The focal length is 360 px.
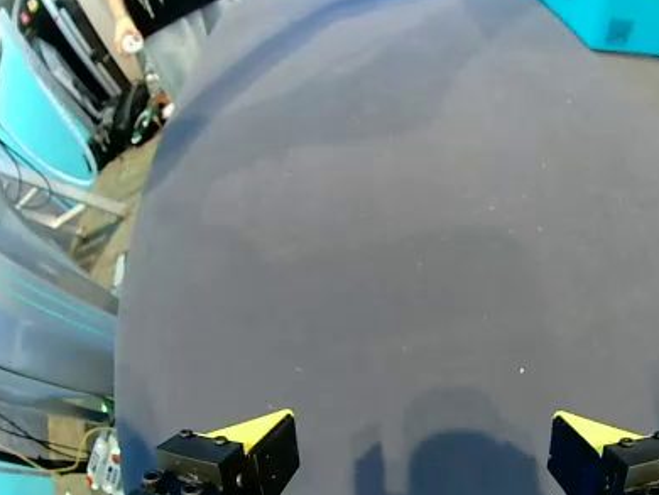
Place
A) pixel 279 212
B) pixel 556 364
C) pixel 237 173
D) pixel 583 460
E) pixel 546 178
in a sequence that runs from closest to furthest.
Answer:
pixel 583 460
pixel 556 364
pixel 546 178
pixel 279 212
pixel 237 173

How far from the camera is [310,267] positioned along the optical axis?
304 mm

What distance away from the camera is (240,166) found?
0.398 m

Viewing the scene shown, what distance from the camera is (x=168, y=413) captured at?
28.8cm

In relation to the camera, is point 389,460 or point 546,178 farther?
point 546,178

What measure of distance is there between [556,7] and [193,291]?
2.089 feet

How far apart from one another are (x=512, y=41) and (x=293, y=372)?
480 mm

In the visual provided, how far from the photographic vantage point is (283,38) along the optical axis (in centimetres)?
54.4

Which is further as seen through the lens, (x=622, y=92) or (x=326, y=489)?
(x=622, y=92)

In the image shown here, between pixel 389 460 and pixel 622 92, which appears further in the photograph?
pixel 622 92

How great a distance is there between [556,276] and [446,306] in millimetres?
91

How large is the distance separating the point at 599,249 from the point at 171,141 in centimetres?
55.4

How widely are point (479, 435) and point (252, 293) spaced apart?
21.8 centimetres

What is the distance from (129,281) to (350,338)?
0.951ft

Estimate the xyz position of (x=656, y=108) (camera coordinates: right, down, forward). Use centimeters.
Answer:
(36.9, -18.9, 26.8)

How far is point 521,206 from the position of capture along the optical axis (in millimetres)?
267

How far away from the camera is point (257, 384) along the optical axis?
271 mm

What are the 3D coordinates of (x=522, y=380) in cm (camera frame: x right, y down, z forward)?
(13.1, 9.2, 20.6)

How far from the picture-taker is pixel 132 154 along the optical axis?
2.085 m

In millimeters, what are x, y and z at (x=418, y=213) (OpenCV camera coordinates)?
(74, -29, 294)

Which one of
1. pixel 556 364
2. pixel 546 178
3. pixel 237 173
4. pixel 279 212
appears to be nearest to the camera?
pixel 556 364

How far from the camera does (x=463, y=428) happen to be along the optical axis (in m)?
0.206

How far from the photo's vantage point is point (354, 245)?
29.9 centimetres
